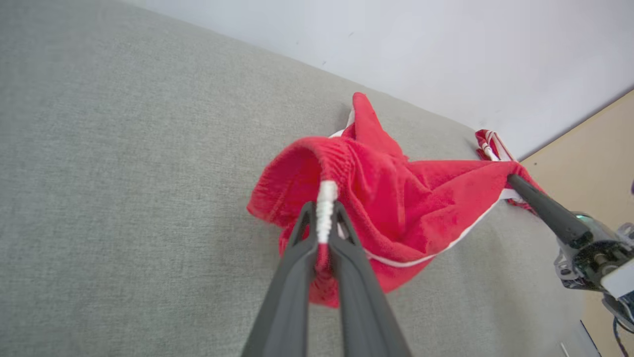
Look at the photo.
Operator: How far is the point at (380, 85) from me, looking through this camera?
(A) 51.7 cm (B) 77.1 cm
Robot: B
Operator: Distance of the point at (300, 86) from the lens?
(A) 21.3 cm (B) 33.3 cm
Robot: B
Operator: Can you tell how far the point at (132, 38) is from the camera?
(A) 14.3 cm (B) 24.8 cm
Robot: B
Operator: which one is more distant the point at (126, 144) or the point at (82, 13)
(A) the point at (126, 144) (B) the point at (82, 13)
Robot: B
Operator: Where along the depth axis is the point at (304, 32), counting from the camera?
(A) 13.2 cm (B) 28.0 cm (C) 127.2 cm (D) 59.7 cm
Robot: D
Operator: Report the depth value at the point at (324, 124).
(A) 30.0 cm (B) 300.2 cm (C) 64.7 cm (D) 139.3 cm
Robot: A
